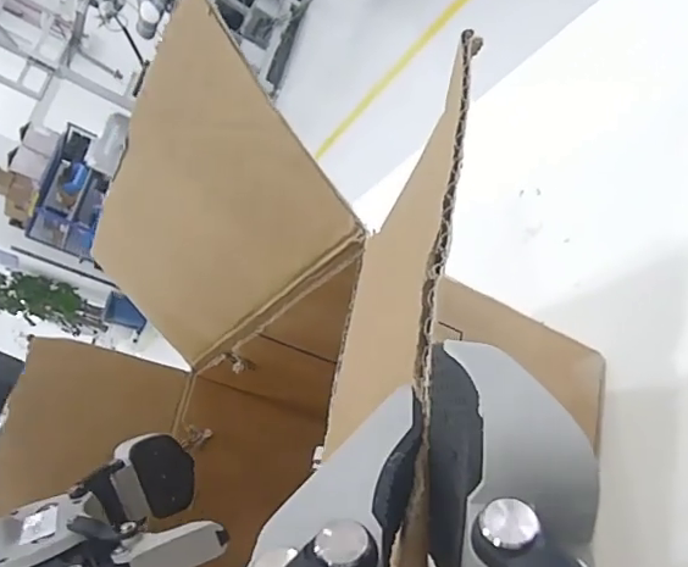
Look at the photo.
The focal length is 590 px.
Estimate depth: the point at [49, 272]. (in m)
5.776 metres
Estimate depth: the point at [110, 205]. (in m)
0.444 metres
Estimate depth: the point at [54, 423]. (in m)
0.418 metres
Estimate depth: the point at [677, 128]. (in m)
0.334 metres
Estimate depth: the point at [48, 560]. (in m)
0.303 metres
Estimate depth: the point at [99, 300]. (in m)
6.004 metres
